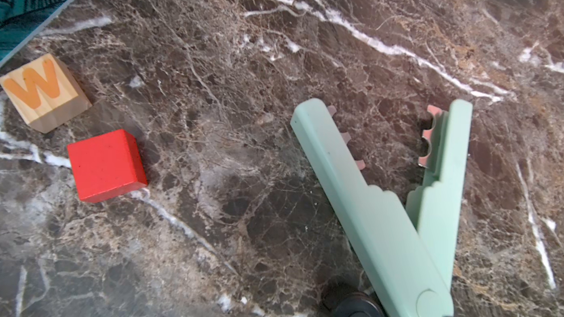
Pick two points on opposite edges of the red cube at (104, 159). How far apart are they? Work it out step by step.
Physical size ≈ 3.3 cm
Edge pixels: (97, 136), (115, 196)
Size in pixels = √((115 - 97)² + (196 - 136)²) = 63 px
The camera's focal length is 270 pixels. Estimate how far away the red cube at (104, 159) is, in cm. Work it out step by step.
Depth = focal length × physical size / size in pixels = 270 × 3.3 / 63 = 14.1 cm
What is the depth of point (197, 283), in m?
0.156
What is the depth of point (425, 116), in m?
0.199
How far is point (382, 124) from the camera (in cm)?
19.3
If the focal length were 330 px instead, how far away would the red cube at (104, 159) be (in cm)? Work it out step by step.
Depth = focal length × physical size / size in pixels = 330 × 3.3 / 63 = 17.3 cm
